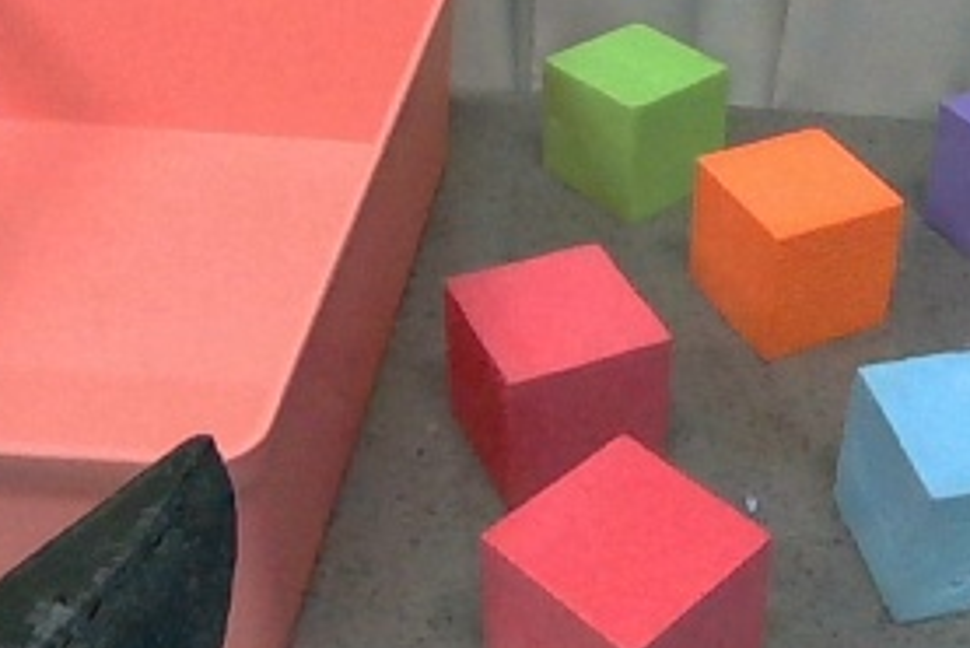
One person says the red block @ (625, 583) is left of the plain blue block @ (968, 471) in the camera view; another says right. Which word did the mistaken person use: left or right?
Answer: Right
In a copy of this image mirrored top-to-bottom, is the plain blue block @ (968, 471) to the right or left of the red block @ (625, 583)?
Answer: Right
Turn the image upside down: which of the red block @ (625, 583) or the plain blue block @ (968, 471) would now appear higher?
Answer: The red block
